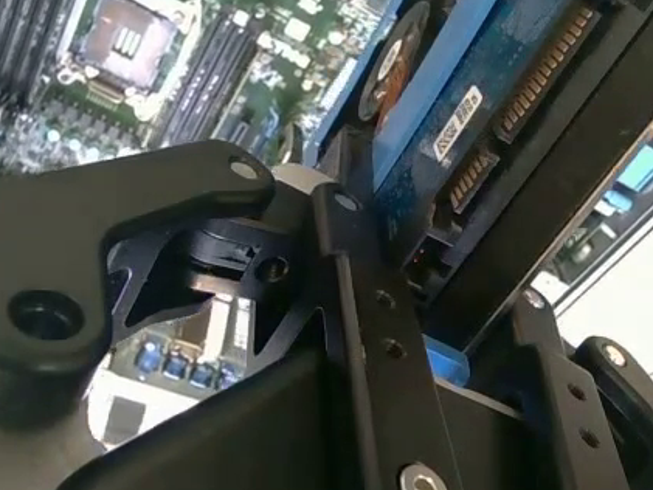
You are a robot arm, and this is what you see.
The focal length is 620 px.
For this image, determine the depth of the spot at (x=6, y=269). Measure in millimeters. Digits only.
73
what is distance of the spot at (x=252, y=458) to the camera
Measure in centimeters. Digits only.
7.0
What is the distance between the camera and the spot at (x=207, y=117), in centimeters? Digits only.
47.0
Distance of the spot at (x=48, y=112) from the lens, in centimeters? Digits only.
47.1
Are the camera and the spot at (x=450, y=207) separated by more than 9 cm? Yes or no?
yes
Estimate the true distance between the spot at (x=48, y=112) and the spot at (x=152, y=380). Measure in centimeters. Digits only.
21.3
